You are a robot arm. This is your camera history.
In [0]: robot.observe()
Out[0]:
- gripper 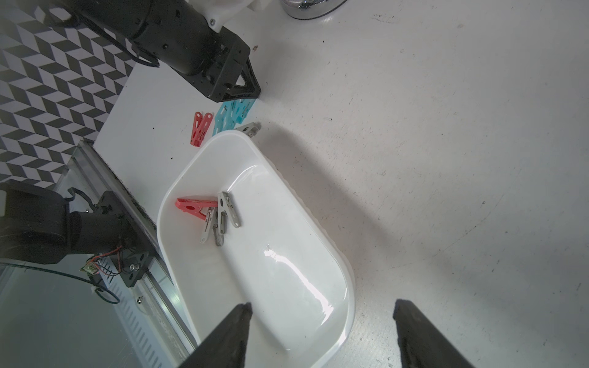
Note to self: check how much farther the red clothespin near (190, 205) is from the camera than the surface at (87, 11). Around 11.4 centimetres.
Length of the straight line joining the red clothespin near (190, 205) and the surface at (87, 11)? Around 19.1 centimetres.
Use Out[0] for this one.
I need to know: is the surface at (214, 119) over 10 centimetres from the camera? Yes.
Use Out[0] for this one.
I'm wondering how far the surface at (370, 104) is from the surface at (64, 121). Around 66.2 centimetres.
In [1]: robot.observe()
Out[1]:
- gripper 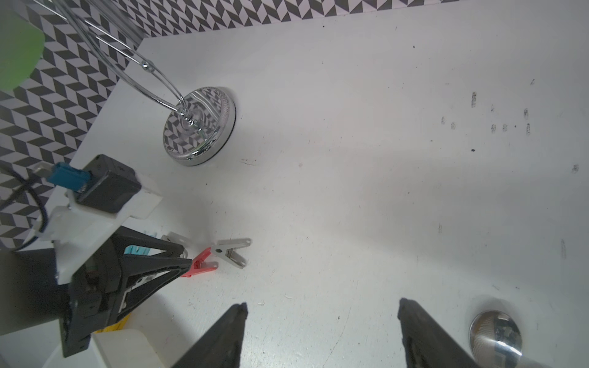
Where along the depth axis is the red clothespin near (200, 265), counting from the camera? Around 28.4 centimetres.
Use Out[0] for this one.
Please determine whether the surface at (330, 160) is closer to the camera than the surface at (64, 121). Yes.
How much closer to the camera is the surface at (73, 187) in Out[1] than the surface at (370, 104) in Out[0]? 9.5 centimetres.
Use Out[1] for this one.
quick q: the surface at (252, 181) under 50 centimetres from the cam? Yes.
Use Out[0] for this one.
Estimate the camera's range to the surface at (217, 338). Around 6.9 centimetres.
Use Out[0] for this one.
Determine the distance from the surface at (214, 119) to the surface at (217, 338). Around 32.5 centimetres.
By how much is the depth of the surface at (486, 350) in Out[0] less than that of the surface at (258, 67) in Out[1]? 21.5 centimetres.
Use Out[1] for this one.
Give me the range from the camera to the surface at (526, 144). Around 22.4 centimetres.
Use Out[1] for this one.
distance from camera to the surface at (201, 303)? Around 26.9 centimetres.
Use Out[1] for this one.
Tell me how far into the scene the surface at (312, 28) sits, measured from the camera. Around 38.2 centimetres.
